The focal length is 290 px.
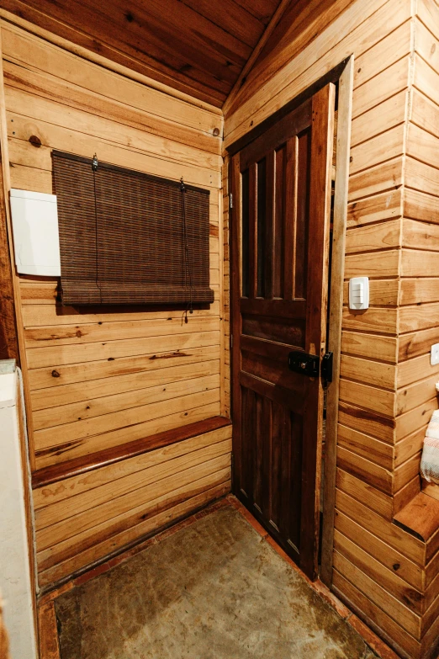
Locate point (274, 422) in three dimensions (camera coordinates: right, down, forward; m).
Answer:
(0.34, 0.58, 1.79)

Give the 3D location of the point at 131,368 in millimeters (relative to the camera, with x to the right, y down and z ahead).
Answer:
(-567, 249, 1856)

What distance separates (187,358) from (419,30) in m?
1.93

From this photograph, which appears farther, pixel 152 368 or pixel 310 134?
pixel 152 368

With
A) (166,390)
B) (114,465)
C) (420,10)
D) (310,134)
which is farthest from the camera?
(166,390)

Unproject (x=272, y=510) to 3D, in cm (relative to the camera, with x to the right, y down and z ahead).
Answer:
(34, 117, 186)

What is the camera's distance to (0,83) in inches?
53.7

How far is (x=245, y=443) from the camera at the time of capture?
6.86 ft

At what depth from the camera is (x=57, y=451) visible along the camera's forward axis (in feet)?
5.40

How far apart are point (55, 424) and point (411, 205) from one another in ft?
6.67

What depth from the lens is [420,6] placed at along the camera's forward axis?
41.6 inches

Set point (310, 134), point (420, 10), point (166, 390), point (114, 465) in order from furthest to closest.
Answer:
point (166, 390) → point (114, 465) → point (310, 134) → point (420, 10)

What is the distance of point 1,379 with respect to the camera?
1.03 m

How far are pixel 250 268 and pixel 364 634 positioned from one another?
6.38ft

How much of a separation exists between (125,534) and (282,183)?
2.28 meters

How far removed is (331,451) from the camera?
57.1 inches

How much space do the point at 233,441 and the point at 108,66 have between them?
8.26 ft

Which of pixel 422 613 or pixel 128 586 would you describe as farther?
pixel 128 586

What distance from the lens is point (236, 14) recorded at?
5.13 ft

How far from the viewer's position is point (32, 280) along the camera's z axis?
151 cm

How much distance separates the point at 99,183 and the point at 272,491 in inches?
83.9

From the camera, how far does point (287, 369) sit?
166 centimetres
